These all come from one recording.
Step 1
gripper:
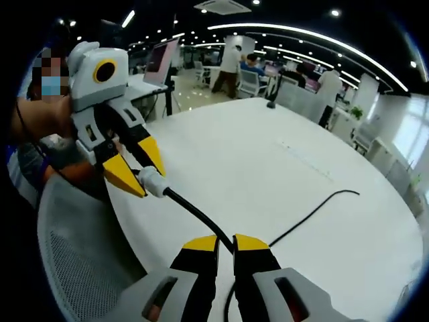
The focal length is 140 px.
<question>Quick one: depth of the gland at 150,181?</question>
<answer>The estimated depth of the gland at 150,181 from the camera is 0.115 m.</answer>
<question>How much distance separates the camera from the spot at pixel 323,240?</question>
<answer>In camera coordinates, the spot at pixel 323,240 has a depth of 0.245 m.</answer>
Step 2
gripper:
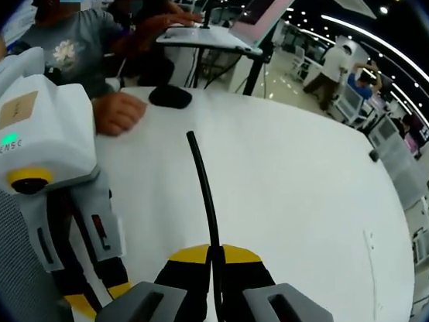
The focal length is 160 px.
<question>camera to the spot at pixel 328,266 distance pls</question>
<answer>The distance between the lens and the spot at pixel 328,266 is 0.188 m.</answer>
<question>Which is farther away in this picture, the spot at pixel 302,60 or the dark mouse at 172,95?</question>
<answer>Of the spot at pixel 302,60 and the dark mouse at 172,95, the one sitting further away is the spot at pixel 302,60.</answer>
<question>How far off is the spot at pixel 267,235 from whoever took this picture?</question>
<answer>The distance between the lens and the spot at pixel 267,235 is 0.211 m.</answer>
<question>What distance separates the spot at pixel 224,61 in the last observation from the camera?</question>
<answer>Relative to the camera, the spot at pixel 224,61 in the last observation sits at a depth of 1.824 m.</answer>
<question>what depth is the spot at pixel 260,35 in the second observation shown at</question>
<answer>The spot at pixel 260,35 in the second observation shown appears at a camera distance of 0.306 m.</answer>
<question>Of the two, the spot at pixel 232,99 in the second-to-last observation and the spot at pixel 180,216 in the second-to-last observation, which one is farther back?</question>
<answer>Seen from the camera, of the spot at pixel 232,99 in the second-to-last observation and the spot at pixel 180,216 in the second-to-last observation the further one is the spot at pixel 232,99 in the second-to-last observation.</answer>
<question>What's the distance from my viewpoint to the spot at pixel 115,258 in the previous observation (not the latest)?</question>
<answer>The depth at the spot at pixel 115,258 in the previous observation (not the latest) is 0.179 m.</answer>
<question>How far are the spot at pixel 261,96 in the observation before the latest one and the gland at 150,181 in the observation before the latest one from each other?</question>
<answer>Going straight from the spot at pixel 261,96 in the observation before the latest one to the gland at 150,181 in the observation before the latest one covers 3.195 m.</answer>
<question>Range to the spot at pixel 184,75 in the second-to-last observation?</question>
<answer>The spot at pixel 184,75 in the second-to-last observation is at a depth of 4.311 m.</answer>
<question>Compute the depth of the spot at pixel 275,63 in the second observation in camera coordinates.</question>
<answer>The camera sees the spot at pixel 275,63 in the second observation at a depth of 3.712 m.</answer>
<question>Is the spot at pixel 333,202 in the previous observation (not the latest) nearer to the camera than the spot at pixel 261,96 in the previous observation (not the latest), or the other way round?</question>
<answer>Comparing the spot at pixel 261,96 in the previous observation (not the latest) and the spot at pixel 333,202 in the previous observation (not the latest), the smaller distance from the camera belongs to the spot at pixel 333,202 in the previous observation (not the latest).</answer>
